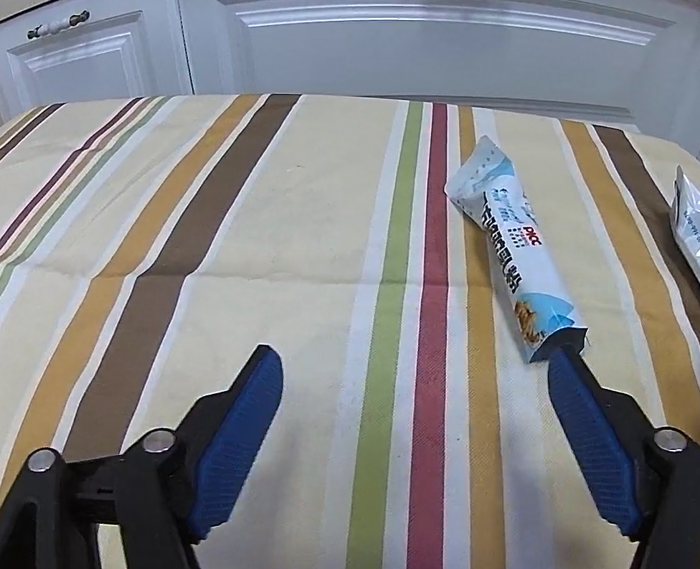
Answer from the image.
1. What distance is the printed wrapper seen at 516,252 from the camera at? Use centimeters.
17.9 cm, roughly.
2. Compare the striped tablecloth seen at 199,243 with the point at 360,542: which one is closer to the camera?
I'd say the point at 360,542.
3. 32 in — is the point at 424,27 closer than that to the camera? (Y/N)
Y
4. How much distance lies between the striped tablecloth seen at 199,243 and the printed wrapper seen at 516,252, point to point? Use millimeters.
The distance is about 164 mm.
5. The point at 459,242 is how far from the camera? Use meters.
About 0.226 m.
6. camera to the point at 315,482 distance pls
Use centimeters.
It's 14.7 cm away.
